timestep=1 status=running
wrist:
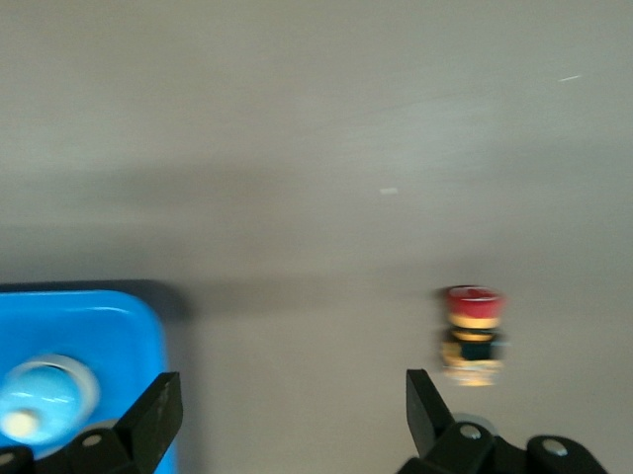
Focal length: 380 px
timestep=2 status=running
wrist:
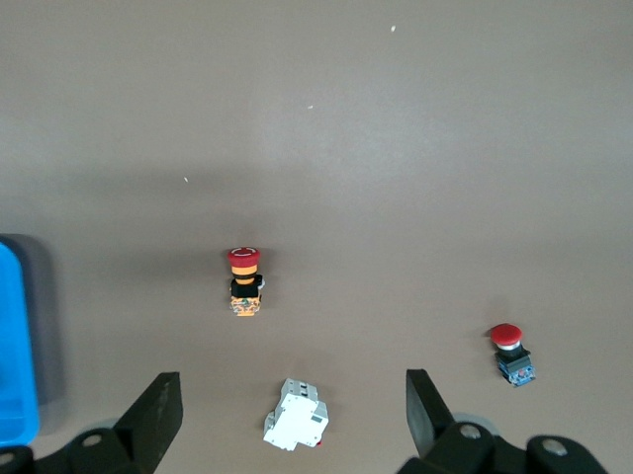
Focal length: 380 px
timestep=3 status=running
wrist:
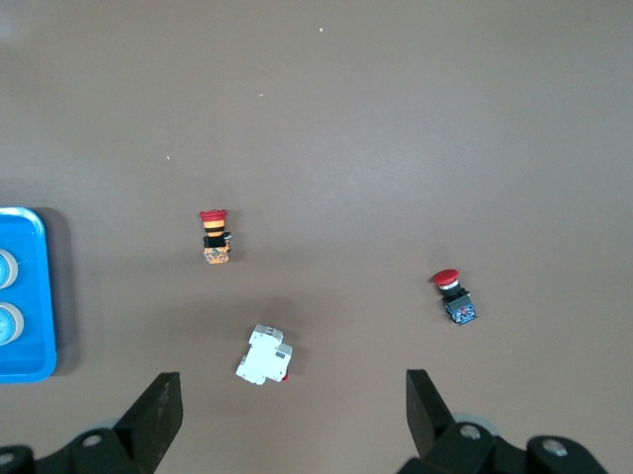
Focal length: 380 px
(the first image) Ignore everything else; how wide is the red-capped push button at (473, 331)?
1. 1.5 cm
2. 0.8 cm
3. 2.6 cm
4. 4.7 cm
4
